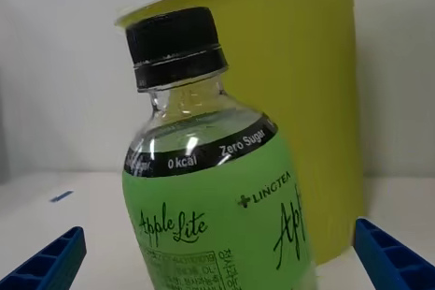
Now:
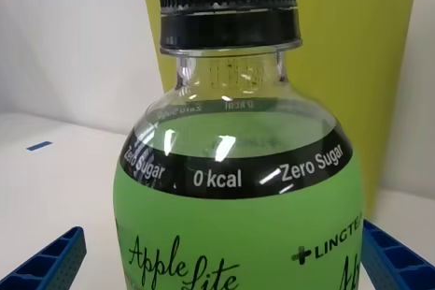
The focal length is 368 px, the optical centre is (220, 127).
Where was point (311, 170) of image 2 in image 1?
[241, 147]
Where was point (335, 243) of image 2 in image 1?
[268, 192]
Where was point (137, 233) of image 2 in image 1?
[141, 209]
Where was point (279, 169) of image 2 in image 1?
[219, 149]
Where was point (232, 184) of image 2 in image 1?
[191, 163]
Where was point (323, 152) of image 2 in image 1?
[249, 135]
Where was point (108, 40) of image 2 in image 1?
[109, 89]
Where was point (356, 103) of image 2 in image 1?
[321, 103]
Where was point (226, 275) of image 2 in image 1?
[198, 222]
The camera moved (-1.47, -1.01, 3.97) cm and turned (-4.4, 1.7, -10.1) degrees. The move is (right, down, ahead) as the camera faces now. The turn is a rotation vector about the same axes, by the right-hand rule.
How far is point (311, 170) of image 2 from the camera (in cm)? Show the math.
In image 1: (241, 147)
Lens distortion: small
Without the rotation = (241, 147) rotated by (4.4, -1.7, 10.1) degrees = (229, 121)
Parallax in x = 229 - 311 = -82 px
Pixels from centre = 229 - 220 = 9 px
Depth = (focal length * move right - pixels from centre * move ahead) / parallax = (368 * (-1.47) - 9 * 3.97) / (-82) = (-540.96 - 35.73) / (-82) = -576.69 / (-82) = 7.0 cm
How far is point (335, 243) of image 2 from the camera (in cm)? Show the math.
In image 1: (268, 192)
Lens distortion: small
Without the rotation = (268, 192) rotated by (4.4, -1.7, 10.1) degrees = (247, 170)
Parallax in x = 247 - 335 = -88 px
Pixels from centre = 247 - 220 = 27 px
Depth = (focal length * move right - pixels from centre * move ahead) / parallax = (368 * (-1.47) - 27 * 3.97) / (-88) = (-540.96 - 107.19) / (-88) = -648.15 / (-88) = 7.4 cm
